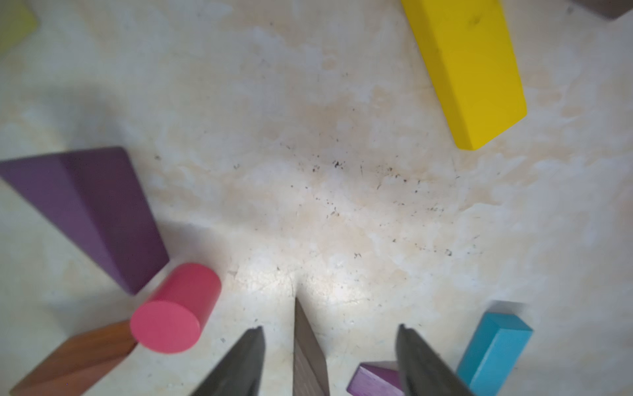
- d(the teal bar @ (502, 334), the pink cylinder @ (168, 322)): 20.2 cm
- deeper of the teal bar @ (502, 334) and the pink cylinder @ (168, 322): the teal bar
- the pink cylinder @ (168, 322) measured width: 2.8 cm
